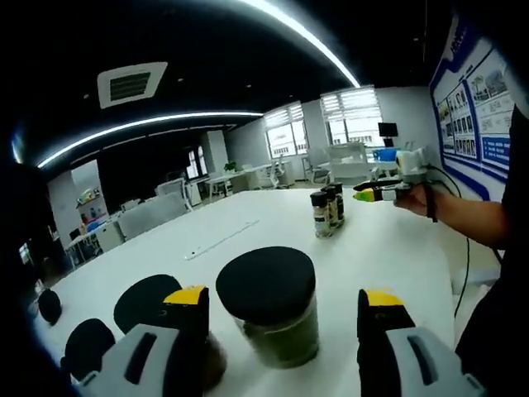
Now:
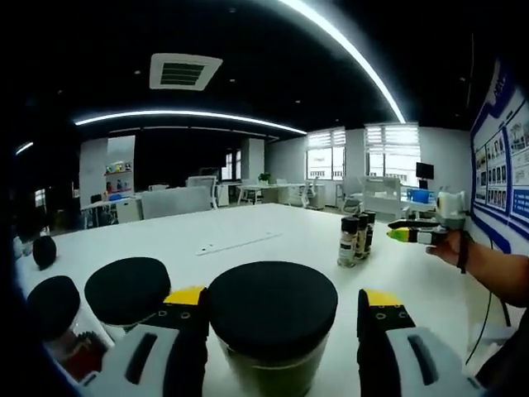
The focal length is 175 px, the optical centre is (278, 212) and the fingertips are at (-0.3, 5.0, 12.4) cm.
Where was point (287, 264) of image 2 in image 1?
[270, 249]
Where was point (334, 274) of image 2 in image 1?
[314, 247]
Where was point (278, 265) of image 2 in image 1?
[263, 251]
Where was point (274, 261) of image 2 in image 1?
[259, 249]
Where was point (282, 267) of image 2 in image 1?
[266, 252]
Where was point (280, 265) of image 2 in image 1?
[264, 251]
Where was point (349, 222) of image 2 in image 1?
[318, 198]
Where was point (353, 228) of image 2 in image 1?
[323, 202]
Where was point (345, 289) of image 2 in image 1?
[327, 258]
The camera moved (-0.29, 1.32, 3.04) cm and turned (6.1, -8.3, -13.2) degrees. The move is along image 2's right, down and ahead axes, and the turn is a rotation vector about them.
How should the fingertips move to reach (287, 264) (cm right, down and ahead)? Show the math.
In image 1: (270, 249)
Lens distortion: small
Without the rotation = (270, 249) rotated by (-6.1, 8.3, 13.2) degrees = (285, 269)
Disparity in y = 269 - 264 = 5 px, too small to triangulate
Depth ≈ 13.7 cm
Right of the camera = (x - centre x) · depth / focal length = (287 - 278) · 13.7 / 175 = 0.7 cm
Down from the camera = (y - centre y) · depth / focal length = (264 - 212) · 13.7 / 175 = 4.1 cm
Offset = (right, down, depth) - fingertips = (0.7, 4.1, 13.7) - (-0.3, 5.0, 12.4) = (1.0, -0.9, 1.3) cm
Between the fingers? maybe
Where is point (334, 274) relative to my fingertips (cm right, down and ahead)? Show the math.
In image 1: (314, 247)
Lens distortion: small
Without the rotation = (314, 247) rotated by (-6.1, 8.3, 13.2) degrees = (331, 279)
Disparity in y = 279 - 274 = 5 px, too small to triangulate
Depth ≈ 33.4 cm
Right of the camera ≈ 11.5 cm
Down from the camera ≈ 12.9 cm
Offset = (right, down, depth) - fingertips = (11.5, 12.9, 33.4) - (-0.3, 5.0, 12.4) = (11.8, 7.9, 21.0) cm
Between the fingers? no
